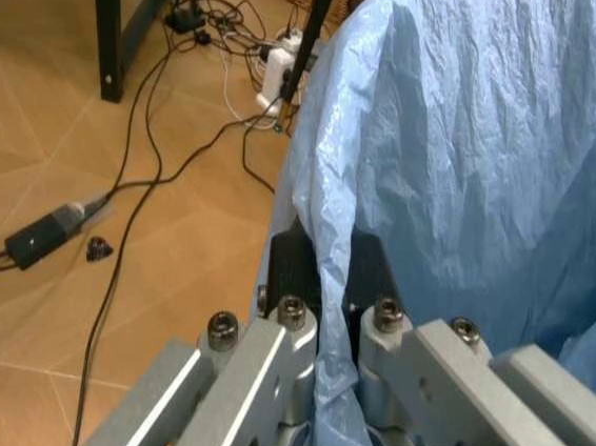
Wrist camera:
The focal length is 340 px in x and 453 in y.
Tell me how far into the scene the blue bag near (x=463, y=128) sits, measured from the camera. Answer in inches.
Its depth is about 5.5 in.
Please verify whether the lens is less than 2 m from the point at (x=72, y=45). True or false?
True.
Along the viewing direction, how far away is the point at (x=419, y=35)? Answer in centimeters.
Estimated at 12.5 cm.
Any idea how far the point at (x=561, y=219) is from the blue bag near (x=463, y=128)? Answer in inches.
It's about 2.4 in.
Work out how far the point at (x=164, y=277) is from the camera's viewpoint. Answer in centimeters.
Depth: 76.0 cm.
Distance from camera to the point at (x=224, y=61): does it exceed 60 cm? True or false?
True.
